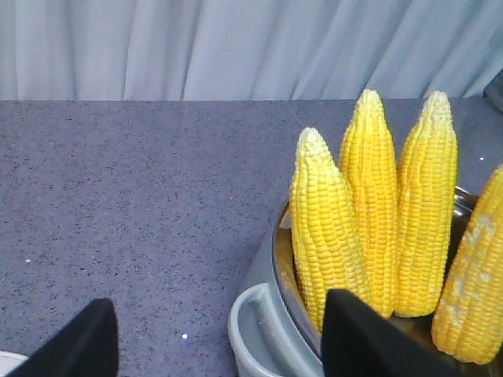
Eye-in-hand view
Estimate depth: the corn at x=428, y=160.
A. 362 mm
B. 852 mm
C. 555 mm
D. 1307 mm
A
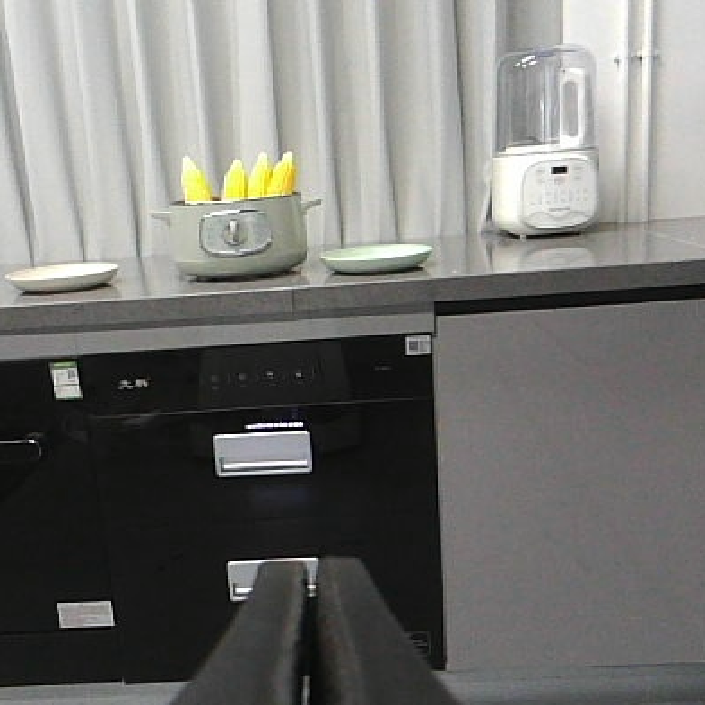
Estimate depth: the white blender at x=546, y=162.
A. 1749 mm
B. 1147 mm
A
